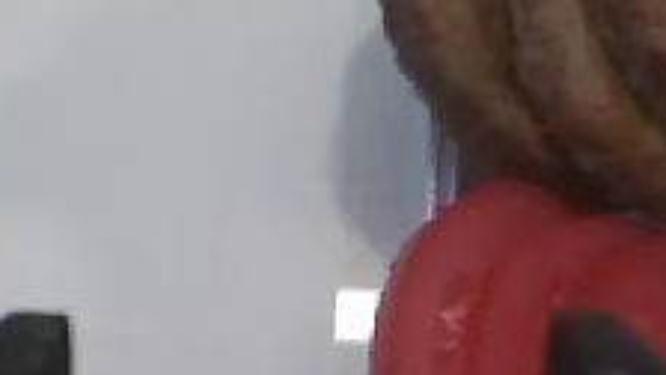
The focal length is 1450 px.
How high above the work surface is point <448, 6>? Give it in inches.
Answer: 2.7 inches.
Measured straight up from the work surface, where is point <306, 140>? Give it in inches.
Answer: 0.0 inches.
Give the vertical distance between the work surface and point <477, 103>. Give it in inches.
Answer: 2.4 inches.
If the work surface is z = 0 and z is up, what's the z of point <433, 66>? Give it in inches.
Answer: 2.6 inches.
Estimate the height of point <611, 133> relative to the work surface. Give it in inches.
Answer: 2.2 inches.
